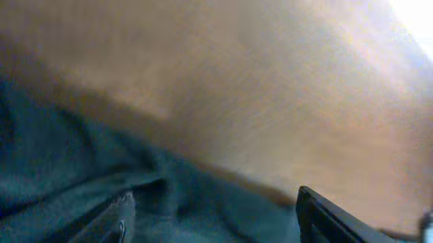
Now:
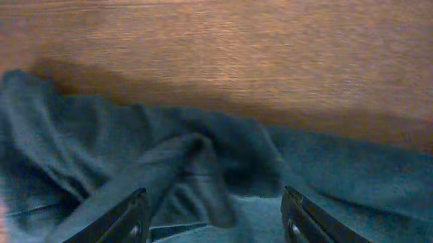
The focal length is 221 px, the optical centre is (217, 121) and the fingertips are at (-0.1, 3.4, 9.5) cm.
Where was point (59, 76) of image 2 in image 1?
out of view
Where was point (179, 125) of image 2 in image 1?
[130, 157]
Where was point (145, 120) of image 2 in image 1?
[87, 138]
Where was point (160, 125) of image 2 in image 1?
[108, 150]
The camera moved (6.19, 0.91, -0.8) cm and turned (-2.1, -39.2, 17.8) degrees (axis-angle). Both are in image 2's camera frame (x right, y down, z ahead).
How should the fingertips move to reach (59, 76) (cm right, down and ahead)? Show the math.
Match in image 1: out of view, so can't triangulate
Depth ≈ 15.9 cm
Right of the camera = (x - centre x) · depth / focal length = (59 - 217) · 15.9 / 221 = -11.4 cm
Down from the camera = (y - centre y) · depth / focal length = (76 - 121) · 15.9 / 221 = -3.2 cm
From the fingertips = (right, down, depth) - fingertips = (-11.4, -3.2, 15.9) - (-0.1, 3.4, 9.5) = (-11.3, -6.6, 6.4) cm
Between the fingers? no
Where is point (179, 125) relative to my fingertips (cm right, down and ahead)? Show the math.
Match in image 1: (130, 157)
Lens distortion: small
With the camera's turn undone = (130, 157) rotated by (2.1, 39.2, -17.8) degrees = (299, 149)
Disparity in x = 299 - 179 = 120 px
Pixels from centre = 299 - 217 = 82 px
Depth = (focal length · move right - pixels from centre · move ahead) / disparity = (221 · 6.19 - 82 · (-0.8)) / 120 = (1367.99 - (-65.6)) / 120 = 1433.59 / 120 = 11.9 cm
Right of the camera = (x - centre x) · depth / focal length = (179 - 217) · 11.9 / 221 = -2.0 cm
Down from the camera = (y - centre y) · depth / focal length = (125 - 121) · 11.9 / 221 = 0.2 cm
From the fingertips = (right, down, depth) - fingertips = (-2.0, 0.2, 11.9) - (-0.1, 3.4, 9.5) = (-1.9, -3.2, 2.4) cm
Between the fingers? no
